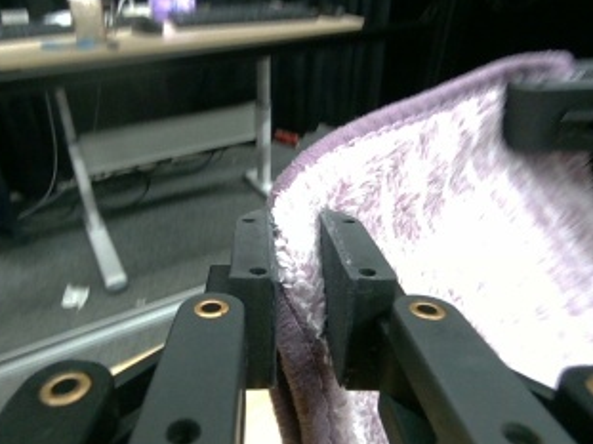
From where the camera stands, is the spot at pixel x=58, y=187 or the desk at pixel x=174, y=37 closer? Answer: desk at pixel x=174, y=37
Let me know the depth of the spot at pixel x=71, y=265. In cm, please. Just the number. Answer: 138.6
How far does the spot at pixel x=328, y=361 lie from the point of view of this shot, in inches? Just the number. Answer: 3.4
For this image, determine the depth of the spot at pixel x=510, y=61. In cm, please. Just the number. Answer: 14.9
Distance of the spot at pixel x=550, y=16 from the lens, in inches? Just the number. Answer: 46.4
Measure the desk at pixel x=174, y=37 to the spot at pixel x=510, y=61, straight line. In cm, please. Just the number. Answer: 106.4
